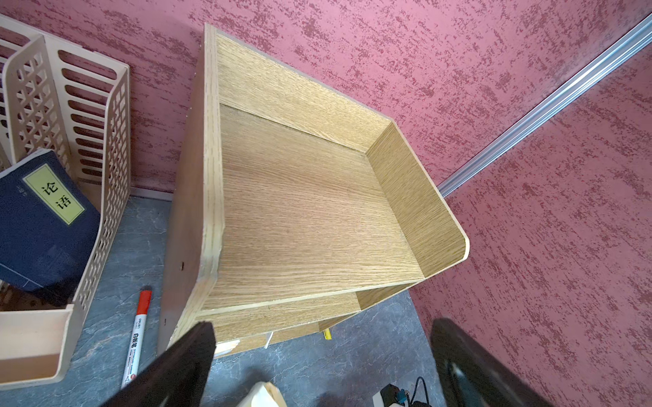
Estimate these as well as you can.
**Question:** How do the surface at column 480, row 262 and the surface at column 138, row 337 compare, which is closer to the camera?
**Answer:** surface at column 138, row 337

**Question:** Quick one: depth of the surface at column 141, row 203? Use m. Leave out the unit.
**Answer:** 0.50

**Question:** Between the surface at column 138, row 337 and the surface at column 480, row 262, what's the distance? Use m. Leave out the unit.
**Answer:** 0.85

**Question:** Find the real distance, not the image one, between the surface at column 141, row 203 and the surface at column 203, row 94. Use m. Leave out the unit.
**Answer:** 0.44

